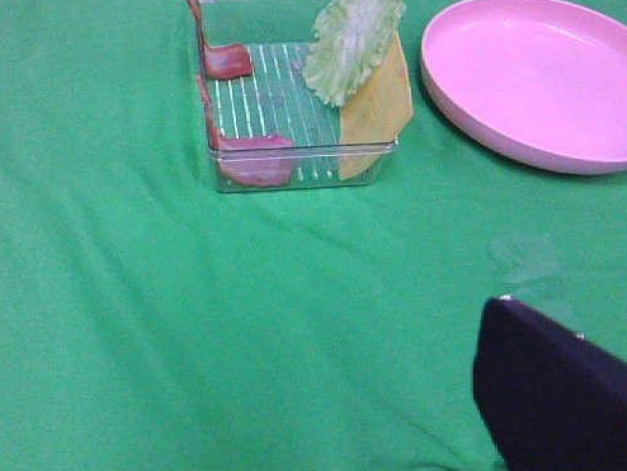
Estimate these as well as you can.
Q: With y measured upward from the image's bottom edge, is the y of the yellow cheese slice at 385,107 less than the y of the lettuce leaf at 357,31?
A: yes
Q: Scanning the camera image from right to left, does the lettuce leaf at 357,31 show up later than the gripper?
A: no
